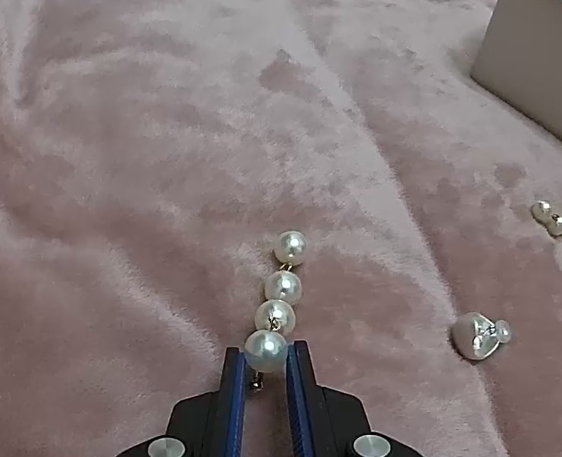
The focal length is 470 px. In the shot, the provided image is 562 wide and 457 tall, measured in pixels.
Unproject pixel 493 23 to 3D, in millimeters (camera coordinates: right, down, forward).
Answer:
(150, -143, 280)

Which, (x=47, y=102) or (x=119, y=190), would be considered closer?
(x=119, y=190)

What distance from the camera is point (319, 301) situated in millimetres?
153

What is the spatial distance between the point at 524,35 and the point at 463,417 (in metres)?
0.25

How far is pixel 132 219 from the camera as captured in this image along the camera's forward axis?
0.502 ft

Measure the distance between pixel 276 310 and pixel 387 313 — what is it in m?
0.05

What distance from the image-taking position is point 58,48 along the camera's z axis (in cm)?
21.6

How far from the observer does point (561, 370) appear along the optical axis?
6.62 inches

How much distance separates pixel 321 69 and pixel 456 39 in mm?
156

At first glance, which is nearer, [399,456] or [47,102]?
[399,456]

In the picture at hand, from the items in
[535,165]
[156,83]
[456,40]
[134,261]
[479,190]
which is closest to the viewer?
[134,261]

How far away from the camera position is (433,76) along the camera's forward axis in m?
0.29

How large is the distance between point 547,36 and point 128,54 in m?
0.26

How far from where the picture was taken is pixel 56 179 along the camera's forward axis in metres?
0.16

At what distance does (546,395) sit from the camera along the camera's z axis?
6.30 inches

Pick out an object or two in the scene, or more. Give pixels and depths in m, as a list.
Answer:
- pearl earring [280,301]: 0.136 m

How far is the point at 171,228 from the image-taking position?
0.505 ft

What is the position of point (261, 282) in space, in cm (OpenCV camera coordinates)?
(-0.6, 1.7, 15.0)
